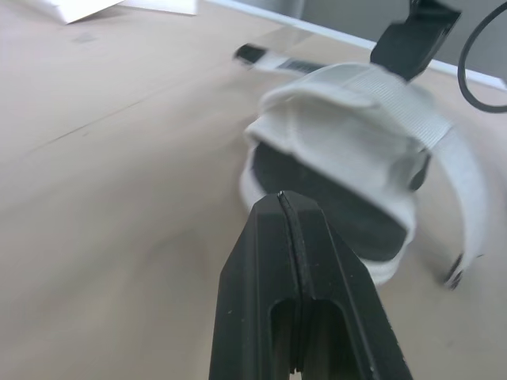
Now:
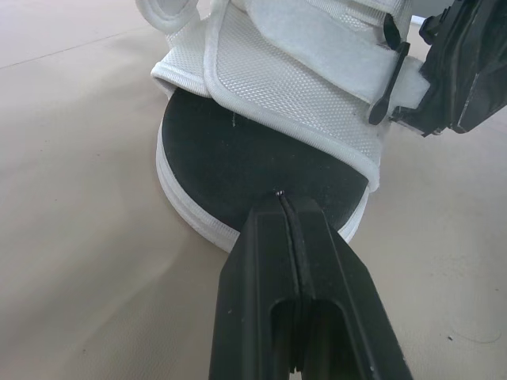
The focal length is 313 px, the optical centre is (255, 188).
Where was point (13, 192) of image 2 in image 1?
[98, 244]
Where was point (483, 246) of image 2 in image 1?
[497, 297]
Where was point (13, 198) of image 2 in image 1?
[99, 250]
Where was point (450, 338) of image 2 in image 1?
out of view
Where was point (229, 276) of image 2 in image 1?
on the gripper
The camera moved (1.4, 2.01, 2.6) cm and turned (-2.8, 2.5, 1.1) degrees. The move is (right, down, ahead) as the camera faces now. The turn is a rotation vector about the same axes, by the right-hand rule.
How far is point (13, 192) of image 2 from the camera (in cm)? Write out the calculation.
In image 1: (98, 244)
Lens distortion: small
Without the rotation = (98, 244) rotated by (2.8, -2.5, -1.1) degrees = (83, 233)
Shift in x = 83 − 13 = 70 px
Pixels from centre = 83 − 255 = -172 px
Depth = (focal length × move right − pixels from centre × move ahead) / shift = (313 × 1.4 − (-172) × 2.6) / 70 = (438.2 − (-447.2)) / 70 = 885.4 / 70 = 12.6 cm
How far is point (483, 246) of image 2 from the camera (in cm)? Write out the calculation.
In image 1: (497, 297)
Lens distortion: small
Without the rotation = (497, 297) rotated by (2.8, -2.5, -1.1) degrees = (474, 273)
Shift in y = 273 − 246 = 27 px
Pixels from centre = 273 − 188 = 85 px
Depth = (focal length × move down − pixels from centre × move ahead) / shift = (313 × 2.01 − 85 × 2.6) / 27 = (629.13 − 221) / 27 = 408.13 / 27 = 15.1 cm
